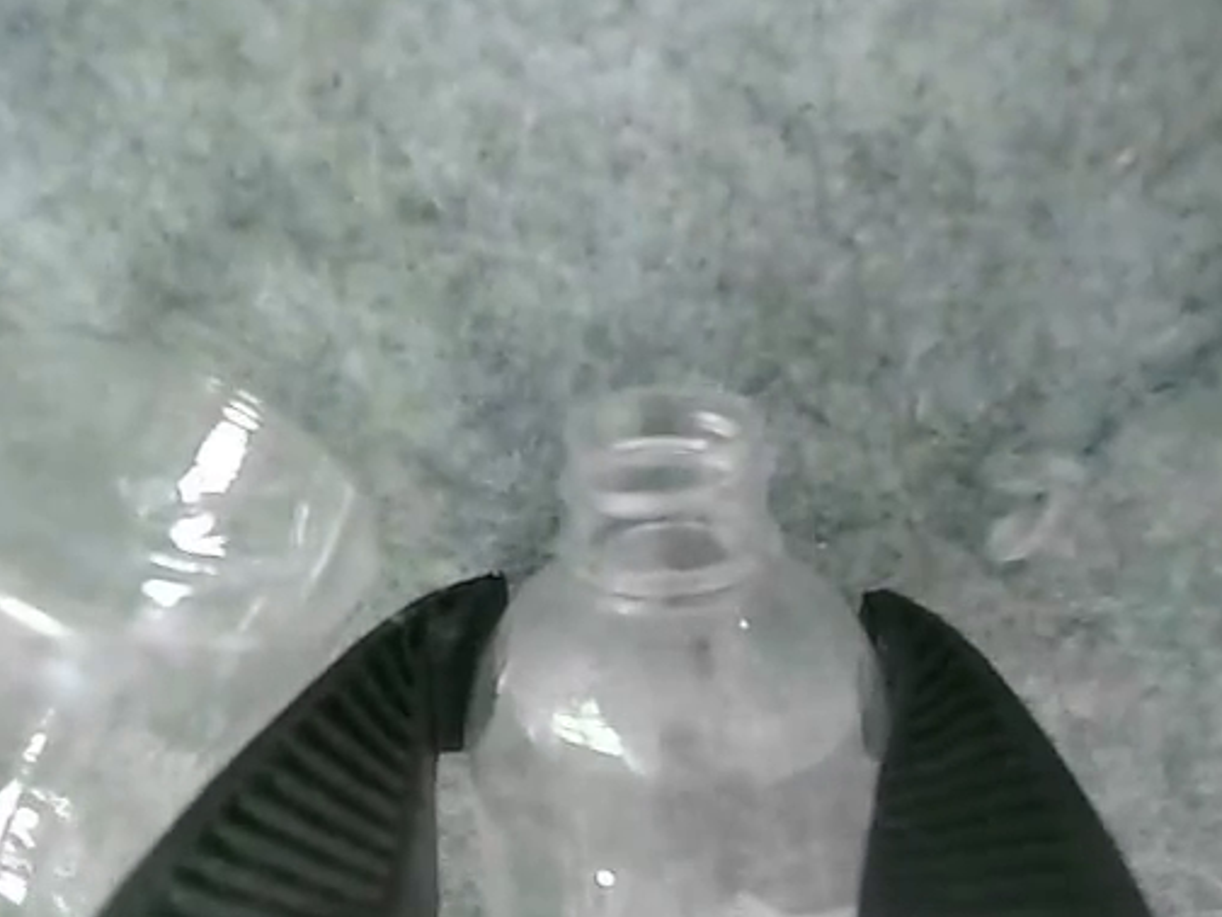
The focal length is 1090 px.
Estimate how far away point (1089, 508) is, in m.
0.13
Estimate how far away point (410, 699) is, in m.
0.11
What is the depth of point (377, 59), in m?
0.11
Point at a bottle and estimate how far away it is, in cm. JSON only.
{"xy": [677, 719], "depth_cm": 11.4}
